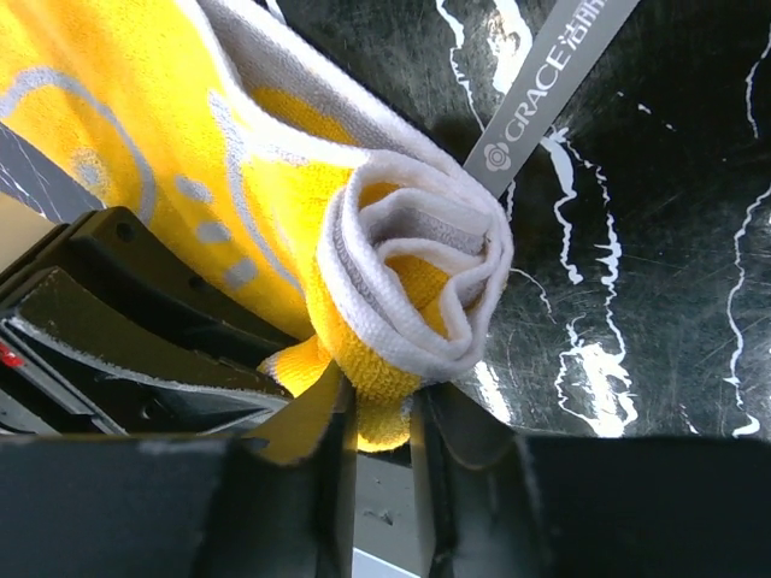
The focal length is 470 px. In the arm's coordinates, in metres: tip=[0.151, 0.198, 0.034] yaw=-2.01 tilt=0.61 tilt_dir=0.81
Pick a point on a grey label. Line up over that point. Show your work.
Grey label: at (580, 29)
Going straight down, the gripper lands at: (420, 316)
Offset right in the image ≈ 0.033 m
Offset up in the image ≈ 0.092 m
Image right, in the arm's axes = (cos(yaw), sin(yaw)) = (cos(-2.01), sin(-2.01)) = (-0.425, -0.905)
Image up, in the arm's axes = (-sin(yaw), cos(yaw)) = (0.905, -0.425)
Move = offset right × image right + offset up × image up = 0.033 × (-0.425, -0.905) + 0.092 × (0.905, -0.425) = (0.069, -0.069) m
Goal = tip + move = (0.151, 0.198) + (0.069, -0.069) = (0.220, 0.129) m
Length of the move = √(0.069² + (-0.069)²) = 0.098 m
Lined up to begin with (within 0.02 m)? 0.098 ≥ 0.02, so no
